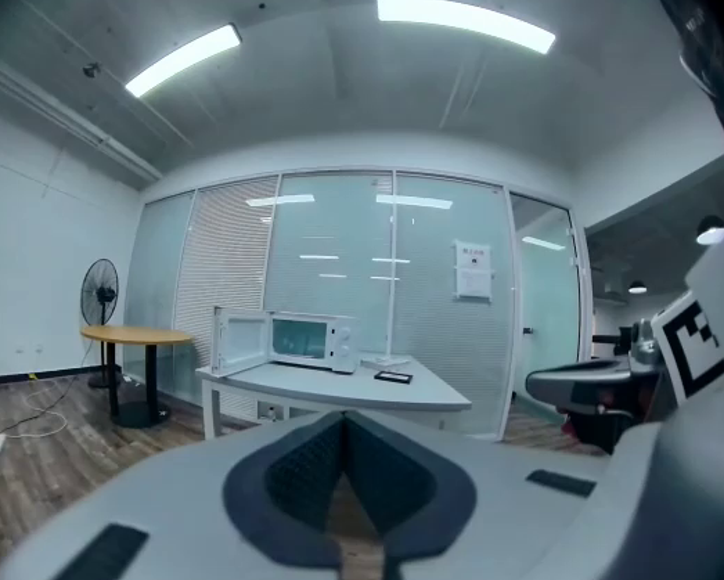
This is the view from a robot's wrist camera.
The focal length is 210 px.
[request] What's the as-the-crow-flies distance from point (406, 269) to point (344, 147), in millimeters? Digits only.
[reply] 1381
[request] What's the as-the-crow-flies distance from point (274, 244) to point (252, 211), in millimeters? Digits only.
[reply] 467
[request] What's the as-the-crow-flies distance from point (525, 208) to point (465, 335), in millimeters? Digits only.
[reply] 1630
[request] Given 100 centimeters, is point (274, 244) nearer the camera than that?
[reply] No.
